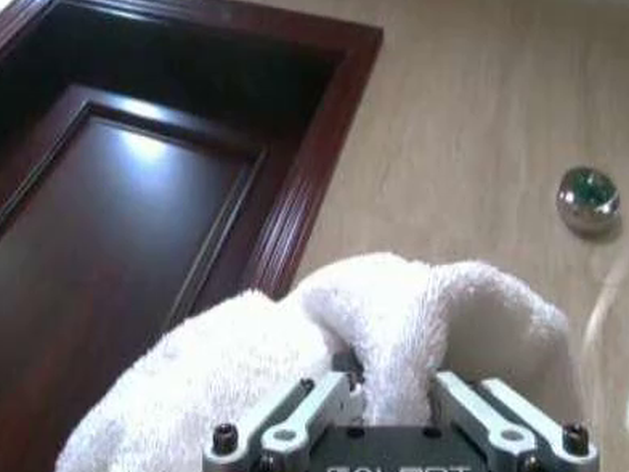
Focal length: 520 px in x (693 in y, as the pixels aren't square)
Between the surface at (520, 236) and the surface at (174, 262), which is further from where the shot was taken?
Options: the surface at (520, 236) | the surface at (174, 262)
the surface at (174, 262)
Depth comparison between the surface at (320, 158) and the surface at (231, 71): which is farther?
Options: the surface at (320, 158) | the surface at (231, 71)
the surface at (231, 71)
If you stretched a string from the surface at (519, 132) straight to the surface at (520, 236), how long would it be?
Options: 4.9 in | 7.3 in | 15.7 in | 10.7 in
4.9 in
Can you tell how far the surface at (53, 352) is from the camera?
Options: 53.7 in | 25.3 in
25.3 in
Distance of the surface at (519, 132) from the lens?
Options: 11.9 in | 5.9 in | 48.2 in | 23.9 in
23.9 in
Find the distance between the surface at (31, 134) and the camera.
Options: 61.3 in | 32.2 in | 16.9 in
32.2 in
